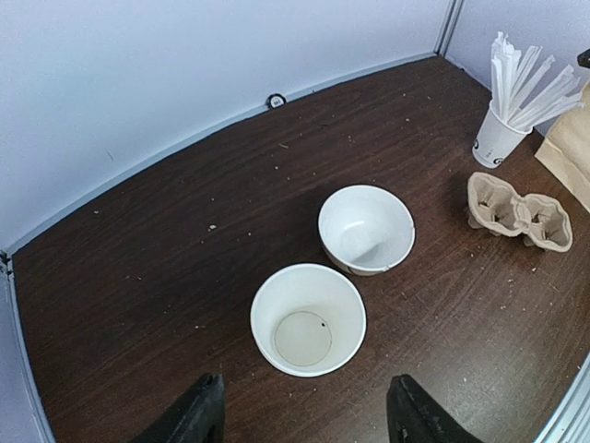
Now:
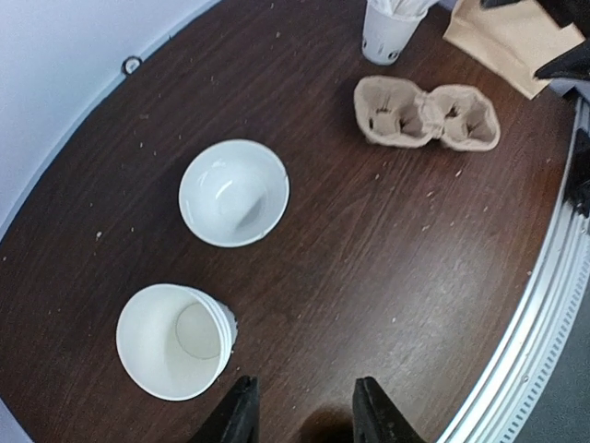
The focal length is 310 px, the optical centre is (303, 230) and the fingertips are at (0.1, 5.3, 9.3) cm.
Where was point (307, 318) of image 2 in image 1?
[393, 359]
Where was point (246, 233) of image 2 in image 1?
[368, 265]
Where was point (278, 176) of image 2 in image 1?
[404, 228]
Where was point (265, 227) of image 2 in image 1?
[389, 263]
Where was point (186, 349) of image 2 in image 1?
[279, 349]
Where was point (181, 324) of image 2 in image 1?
[283, 326]
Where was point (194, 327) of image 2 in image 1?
[294, 333]
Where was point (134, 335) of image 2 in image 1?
[265, 308]
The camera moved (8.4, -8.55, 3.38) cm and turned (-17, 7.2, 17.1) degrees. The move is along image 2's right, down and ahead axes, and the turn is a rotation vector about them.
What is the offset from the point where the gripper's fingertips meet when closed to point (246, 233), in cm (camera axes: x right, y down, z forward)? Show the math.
Match in image 1: (368, 265)
Lens distortion: small
Corrected for the turn = (368, 265) rotated by (17, -7.2, -17.1) degrees = (323, 159)
Parallax in x = 323 - 246 = 77 px
Pixels from centre = 323 - 303 = 20 px
Depth = (focal length · move right - pixels from centre · move ahead) / parallax = (310 · 8.4 - 20 · 3.38) / 77 = (2604 - 67.6) / 77 = 2536.4 / 77 = 32.9 cm
Right of the camera = (x - centre x) · depth / focal length = (246 - 303) · 32.9 / 310 = -6.0 cm
Down from the camera = (y - centre y) · depth / focal length = (233 - 230) · 32.9 / 310 = 0.3 cm
From the fingertips = (right, down, depth) - fingertips = (-6.0, 0.3, 32.9) - (0.1, 5.3, 9.3) = (-6.1, -5.0, 23.6) cm
Is that point where the fingertips would close? no
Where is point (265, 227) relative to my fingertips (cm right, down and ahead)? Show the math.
Match in image 1: (389, 263)
Lens distortion: small
Corrected for the turn = (389, 263) rotated by (17, -7.2, -17.1) degrees = (342, 151)
Parallax in x = 342 - 265 = 77 px
Pixels from centre = 342 - 303 = 39 px
Depth = (focal length · move right - pixels from centre · move ahead) / parallax = (310 · 8.4 - 39 · 3.38) / 77 = (2604 - 131.82) / 77 = 2472.18 / 77 = 32.1 cm
Right of the camera = (x - centre x) · depth / focal length = (265 - 303) · 32.1 / 310 = -3.9 cm
Down from the camera = (y - centre y) · depth / focal length = (227 - 230) · 32.1 / 310 = -0.3 cm
From the fingertips = (right, down, depth) - fingertips = (-3.9, -0.3, 32.1) - (0.1, 5.3, 9.3) = (-4.0, -5.6, 22.8) cm
Is that point where the fingertips would close? no
